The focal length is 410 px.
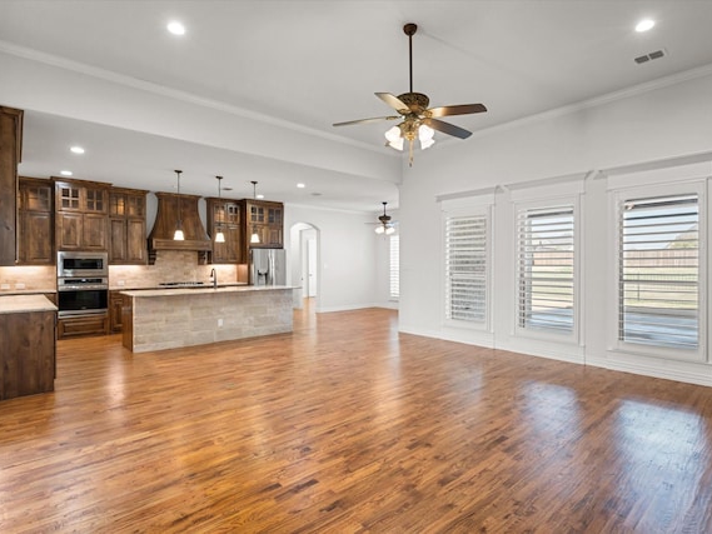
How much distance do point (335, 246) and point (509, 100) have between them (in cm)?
725

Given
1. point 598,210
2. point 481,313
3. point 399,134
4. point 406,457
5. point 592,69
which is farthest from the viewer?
point 481,313

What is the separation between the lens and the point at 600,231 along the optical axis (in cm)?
492

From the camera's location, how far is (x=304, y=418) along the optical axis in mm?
3467

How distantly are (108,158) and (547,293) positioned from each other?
643 centimetres

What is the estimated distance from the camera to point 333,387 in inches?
170

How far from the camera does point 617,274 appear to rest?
4.73 metres

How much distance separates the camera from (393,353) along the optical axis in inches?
230

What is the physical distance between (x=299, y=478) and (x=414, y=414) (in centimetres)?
131

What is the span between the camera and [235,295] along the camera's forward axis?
726cm

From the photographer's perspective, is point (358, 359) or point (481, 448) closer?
point (481, 448)

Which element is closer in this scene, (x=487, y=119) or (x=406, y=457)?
(x=406, y=457)

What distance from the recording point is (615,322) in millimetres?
4782

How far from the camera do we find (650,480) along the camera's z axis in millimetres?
2381

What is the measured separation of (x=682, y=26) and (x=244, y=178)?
6.19m

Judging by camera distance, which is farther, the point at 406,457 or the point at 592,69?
the point at 592,69

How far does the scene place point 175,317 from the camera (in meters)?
6.60

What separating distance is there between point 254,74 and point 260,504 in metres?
3.97

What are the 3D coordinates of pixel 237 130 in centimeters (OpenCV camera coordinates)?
(-152, -176, 531)

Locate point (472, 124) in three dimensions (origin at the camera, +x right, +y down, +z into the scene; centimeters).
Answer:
(169, -206, 579)

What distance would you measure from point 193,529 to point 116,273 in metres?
7.77

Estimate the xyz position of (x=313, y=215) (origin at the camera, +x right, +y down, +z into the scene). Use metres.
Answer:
(-1.15, -1.41, 11.21)

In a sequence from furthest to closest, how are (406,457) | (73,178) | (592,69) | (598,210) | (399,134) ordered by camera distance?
(73,178) > (598,210) > (592,69) > (399,134) > (406,457)
